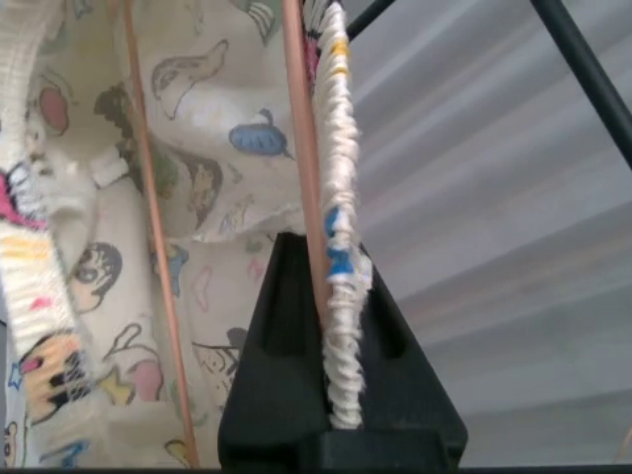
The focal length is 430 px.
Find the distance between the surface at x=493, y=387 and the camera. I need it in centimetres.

106.7

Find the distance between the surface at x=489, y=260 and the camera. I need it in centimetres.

102.6

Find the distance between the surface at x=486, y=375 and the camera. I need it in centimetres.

107.3

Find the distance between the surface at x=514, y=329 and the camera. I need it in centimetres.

100.8

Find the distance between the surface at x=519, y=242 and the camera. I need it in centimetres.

96.9

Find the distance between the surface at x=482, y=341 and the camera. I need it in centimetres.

106.2

